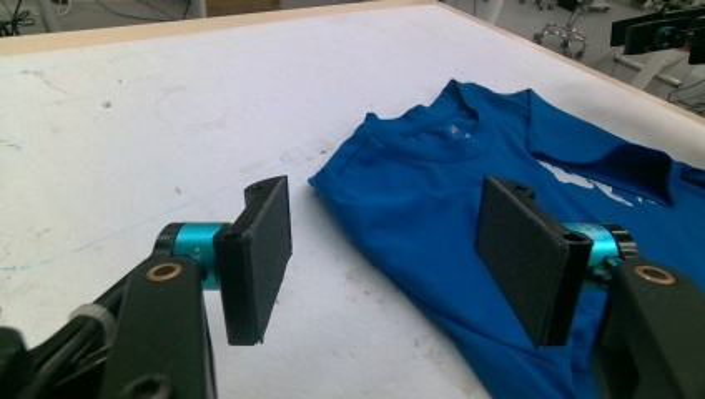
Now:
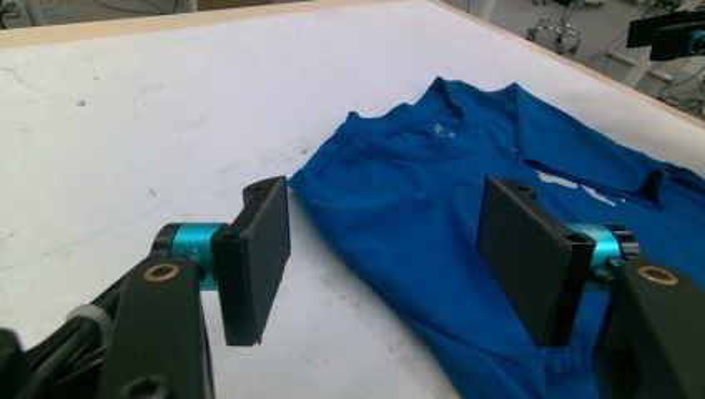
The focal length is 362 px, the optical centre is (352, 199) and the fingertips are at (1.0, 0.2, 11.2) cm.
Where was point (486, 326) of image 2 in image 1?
[510, 322]
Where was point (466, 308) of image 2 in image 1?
[489, 304]
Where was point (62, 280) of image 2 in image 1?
[96, 273]
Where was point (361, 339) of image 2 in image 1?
[387, 334]
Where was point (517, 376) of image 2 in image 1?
[544, 371]
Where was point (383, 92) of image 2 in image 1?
[398, 94]
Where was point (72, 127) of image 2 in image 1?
[99, 127]
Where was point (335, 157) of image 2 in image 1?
[354, 157]
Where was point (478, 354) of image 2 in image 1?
[503, 349]
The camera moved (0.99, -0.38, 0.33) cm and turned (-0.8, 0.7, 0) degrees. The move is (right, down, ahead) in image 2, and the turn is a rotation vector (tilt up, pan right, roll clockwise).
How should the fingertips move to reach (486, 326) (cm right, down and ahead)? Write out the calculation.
Same point in image 1: (510, 322)
Lens distortion: small
Without the rotation = (510, 322) rotated by (0.8, -0.7, 0) degrees = (504, 316)
Parallax in x = 504 - 486 = 18 px
Pixels from centre = 504 - 352 = 152 px
Depth = (focal length * move right - pixels from centre * move ahead) / parallax = (362 * 0.99 - 152 * 0.33) / 18 = (358.38 - 50.16) / 18 = 308.22 / 18 = 17.1 cm
Right of the camera = (x - centre x) * depth / focal length = (486 - 352) * 17.1 / 362 = 6.3 cm
Down from the camera = (y - centre y) * depth / focal length = (326 - 199) * 17.1 / 362 = 6.0 cm
Offset = (right, down, depth) - fingertips = (6.3, 6.0, 17.1) - (1.0, 0.2, 11.2) = (5.3, 5.8, 5.9) cm
If I closed now, would that point be between the fingertips? no
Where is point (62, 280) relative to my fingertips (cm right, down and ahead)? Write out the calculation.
Same point in image 1: (96, 273)
Lens distortion: small
Without the rotation = (96, 273) rotated by (0.8, -0.7, 0) degrees = (90, 268)
Parallax in x = 90 - 62 = 28 px
Pixels from centre = 90 - 352 = -262 px
Depth = (focal length * move right - pixels from centre * move ahead) / parallax = (362 * 0.99 - (-262) * 0.33) / 28 = (358.38 - (-86.46)) / 28 = 444.84 / 28 = 15.9 cm
Right of the camera ≈ -12.9 cm
Down from the camera ≈ 3.6 cm
Offset = (right, down, depth) - fingertips = (-12.9, 3.6, 15.9) - (1.0, 0.2, 11.2) = (-13.9, 3.4, 4.7) cm
If I closed now, would that point be between the fingertips? no
